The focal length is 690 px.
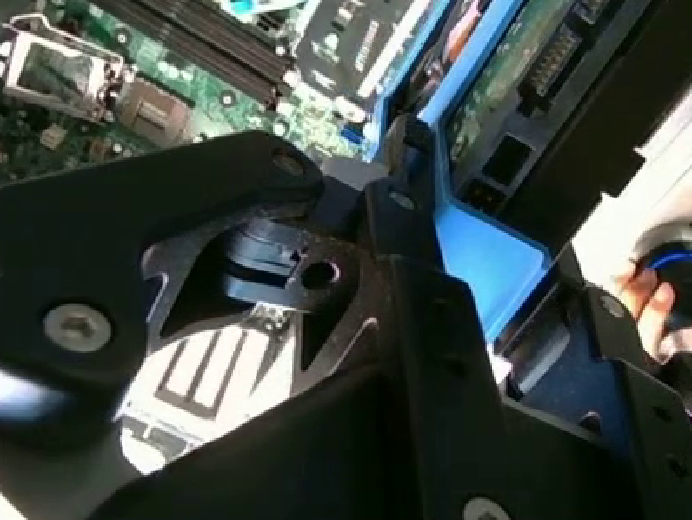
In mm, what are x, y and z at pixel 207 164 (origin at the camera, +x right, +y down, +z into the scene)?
(-20, -14, 102)

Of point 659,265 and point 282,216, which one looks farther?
point 659,265

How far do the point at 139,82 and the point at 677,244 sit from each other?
391 millimetres

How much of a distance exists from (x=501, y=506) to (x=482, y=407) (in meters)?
0.013

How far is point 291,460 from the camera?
0.235 ft

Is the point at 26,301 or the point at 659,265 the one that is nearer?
the point at 26,301

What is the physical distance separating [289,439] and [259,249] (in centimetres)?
4.1

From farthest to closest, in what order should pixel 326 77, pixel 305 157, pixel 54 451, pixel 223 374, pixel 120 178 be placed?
pixel 223 374 → pixel 326 77 → pixel 305 157 → pixel 120 178 → pixel 54 451

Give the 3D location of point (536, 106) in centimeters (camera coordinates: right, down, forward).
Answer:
(3.5, -2.8, 12.3)

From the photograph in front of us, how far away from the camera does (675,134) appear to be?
1.488 feet

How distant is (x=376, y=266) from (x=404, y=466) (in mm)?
35

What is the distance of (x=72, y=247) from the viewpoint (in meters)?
0.080

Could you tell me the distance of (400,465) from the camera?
72mm

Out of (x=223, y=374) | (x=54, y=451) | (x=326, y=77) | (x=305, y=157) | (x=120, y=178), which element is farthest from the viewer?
(x=223, y=374)

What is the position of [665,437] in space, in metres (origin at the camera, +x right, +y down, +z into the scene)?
(0.042, 0.024, 0.088)

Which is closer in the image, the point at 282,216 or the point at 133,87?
the point at 282,216

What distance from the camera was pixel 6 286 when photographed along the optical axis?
0.072 meters

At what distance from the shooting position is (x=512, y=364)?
5.29 inches

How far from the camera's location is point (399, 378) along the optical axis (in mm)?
80

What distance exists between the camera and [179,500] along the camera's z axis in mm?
64

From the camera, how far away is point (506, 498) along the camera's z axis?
0.226 ft

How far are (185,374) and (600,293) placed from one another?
1.366ft

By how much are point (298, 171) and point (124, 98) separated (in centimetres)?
39.9
